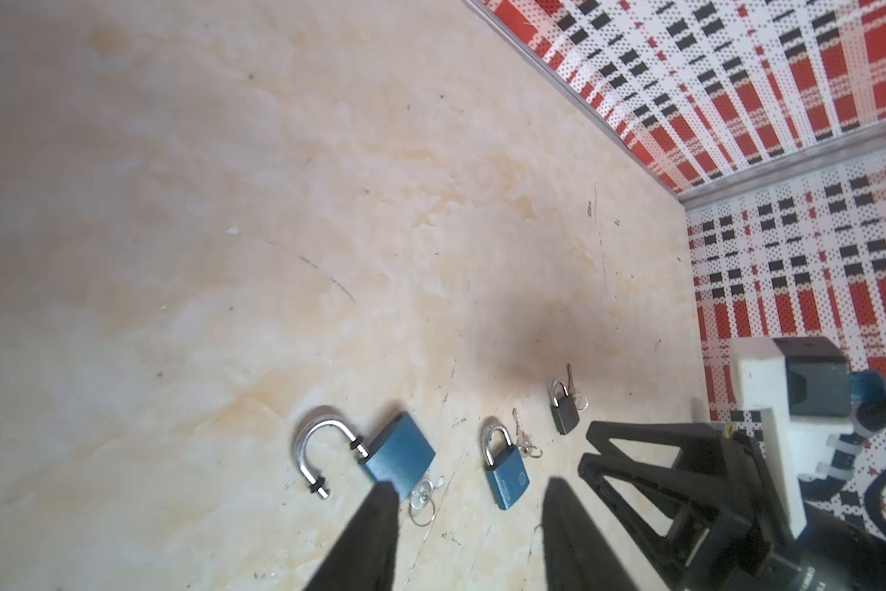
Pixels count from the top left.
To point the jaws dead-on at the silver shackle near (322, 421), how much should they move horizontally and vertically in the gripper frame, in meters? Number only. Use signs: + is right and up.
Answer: (-0.093, -0.099)
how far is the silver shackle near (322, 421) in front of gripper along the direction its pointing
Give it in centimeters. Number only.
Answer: 12.5
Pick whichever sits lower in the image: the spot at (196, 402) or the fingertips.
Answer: the fingertips
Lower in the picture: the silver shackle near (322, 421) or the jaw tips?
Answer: the jaw tips
